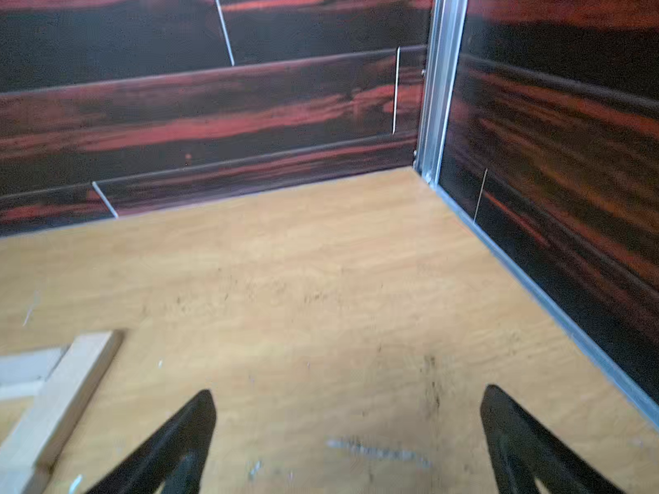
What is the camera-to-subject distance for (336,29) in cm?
35.7

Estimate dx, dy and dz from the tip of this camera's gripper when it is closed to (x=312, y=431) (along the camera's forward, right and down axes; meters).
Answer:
(0.090, -0.016, 0.065)

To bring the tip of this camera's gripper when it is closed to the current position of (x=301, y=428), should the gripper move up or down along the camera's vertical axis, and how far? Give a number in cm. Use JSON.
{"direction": "down", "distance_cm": 6.4}

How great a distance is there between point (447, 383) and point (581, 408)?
0.086 m

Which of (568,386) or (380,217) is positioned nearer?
(568,386)

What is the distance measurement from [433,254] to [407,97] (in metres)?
0.249

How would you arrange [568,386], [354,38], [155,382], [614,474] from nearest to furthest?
[614,474], [568,386], [155,382], [354,38]

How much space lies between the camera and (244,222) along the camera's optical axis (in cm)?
38.6

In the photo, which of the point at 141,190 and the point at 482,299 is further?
the point at 141,190

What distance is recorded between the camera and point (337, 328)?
24.4cm

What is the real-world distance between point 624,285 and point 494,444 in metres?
0.242

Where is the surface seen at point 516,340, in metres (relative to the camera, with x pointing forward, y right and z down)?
(0.222, 0.155, 0.072)

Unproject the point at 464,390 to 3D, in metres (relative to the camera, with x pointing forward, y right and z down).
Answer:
(0.195, 0.097, 0.096)

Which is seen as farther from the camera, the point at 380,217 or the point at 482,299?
the point at 380,217

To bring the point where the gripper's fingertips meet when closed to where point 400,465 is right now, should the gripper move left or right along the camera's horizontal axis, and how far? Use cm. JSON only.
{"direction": "right", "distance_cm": 3.9}

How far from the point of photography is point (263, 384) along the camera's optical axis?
213mm

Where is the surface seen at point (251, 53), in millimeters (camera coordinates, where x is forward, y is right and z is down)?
(351, -98, -228)

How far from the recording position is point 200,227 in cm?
38.6

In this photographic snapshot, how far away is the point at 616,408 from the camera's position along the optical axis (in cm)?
17.8

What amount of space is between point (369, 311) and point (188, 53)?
351mm

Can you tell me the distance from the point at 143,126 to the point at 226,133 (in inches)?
3.93

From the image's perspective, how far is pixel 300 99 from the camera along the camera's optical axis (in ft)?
1.281

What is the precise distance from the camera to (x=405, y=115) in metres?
0.433

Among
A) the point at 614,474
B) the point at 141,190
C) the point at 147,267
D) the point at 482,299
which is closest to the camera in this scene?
the point at 614,474

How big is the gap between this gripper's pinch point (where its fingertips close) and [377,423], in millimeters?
112

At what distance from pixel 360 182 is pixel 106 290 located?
13.68 inches

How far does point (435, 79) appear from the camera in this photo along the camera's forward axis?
0.395 metres
